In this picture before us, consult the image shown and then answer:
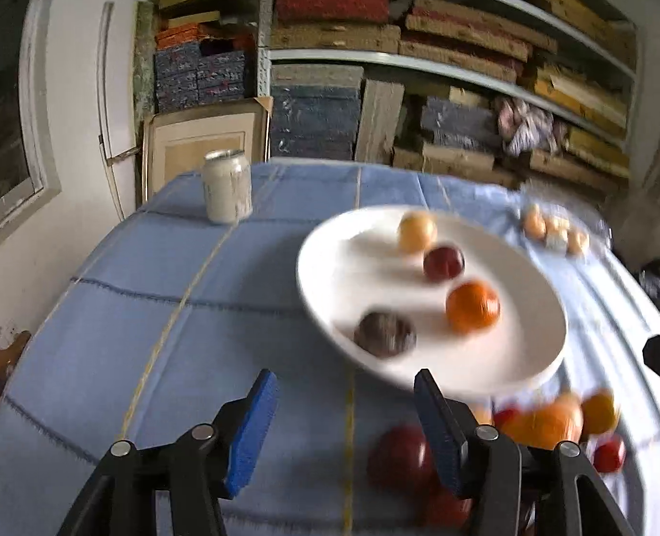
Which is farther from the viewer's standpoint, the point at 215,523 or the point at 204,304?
the point at 204,304

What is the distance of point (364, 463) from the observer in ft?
0.487

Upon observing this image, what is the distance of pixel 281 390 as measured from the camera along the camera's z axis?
189 millimetres

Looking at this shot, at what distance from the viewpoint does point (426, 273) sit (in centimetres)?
26.8

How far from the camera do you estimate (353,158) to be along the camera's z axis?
1298mm

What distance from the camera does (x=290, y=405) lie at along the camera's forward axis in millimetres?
179

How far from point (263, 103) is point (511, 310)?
121.6cm

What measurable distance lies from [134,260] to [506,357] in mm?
398

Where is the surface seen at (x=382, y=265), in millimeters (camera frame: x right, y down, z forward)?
(54, -3, 300)

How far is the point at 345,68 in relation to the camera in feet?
3.486

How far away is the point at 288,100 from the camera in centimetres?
115.3

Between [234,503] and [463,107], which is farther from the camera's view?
[463,107]

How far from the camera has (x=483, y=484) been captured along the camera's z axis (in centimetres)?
4.8

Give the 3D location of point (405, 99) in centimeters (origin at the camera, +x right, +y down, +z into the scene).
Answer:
(33.3, -78.9, 118.0)

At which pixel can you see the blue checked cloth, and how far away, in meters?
(152, 333), 0.219 meters

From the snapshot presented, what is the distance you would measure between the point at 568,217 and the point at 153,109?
1.742 meters

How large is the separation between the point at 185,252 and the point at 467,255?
329mm

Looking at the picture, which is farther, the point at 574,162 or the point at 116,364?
the point at 574,162

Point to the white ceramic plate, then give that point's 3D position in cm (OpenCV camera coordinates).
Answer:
(345, 260), at (1.5, -0.7, 29.2)
